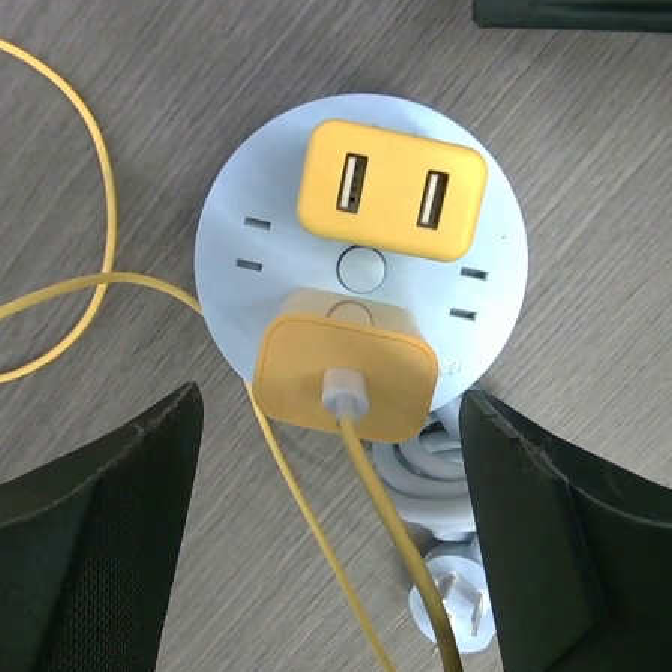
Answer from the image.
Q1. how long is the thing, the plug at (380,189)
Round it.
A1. 4 cm.

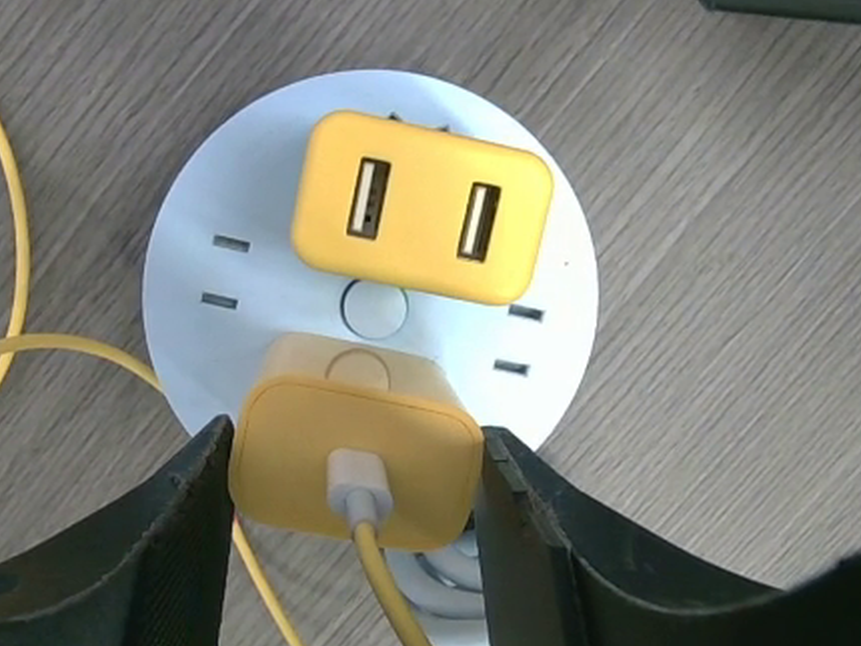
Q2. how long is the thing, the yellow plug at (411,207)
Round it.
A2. 4 cm.

